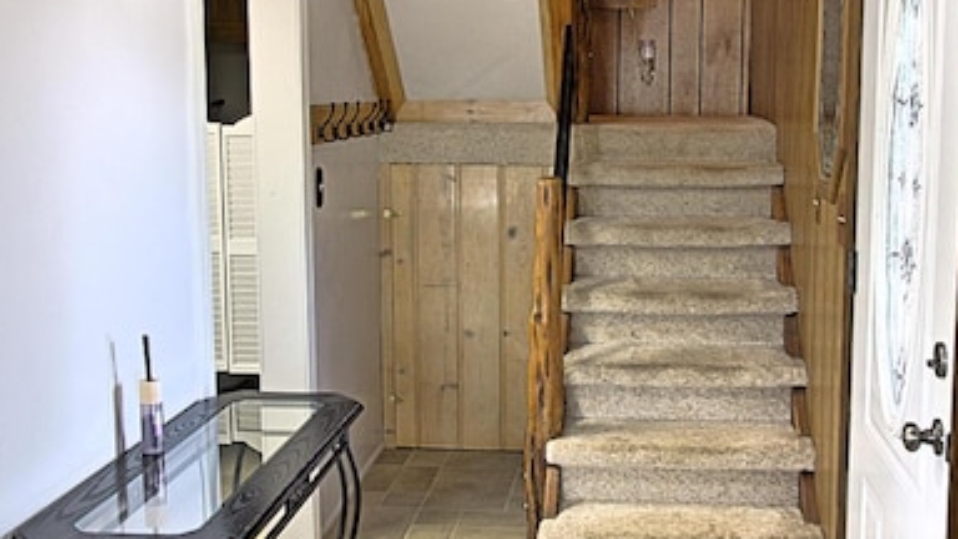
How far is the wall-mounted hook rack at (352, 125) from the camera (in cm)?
439.8
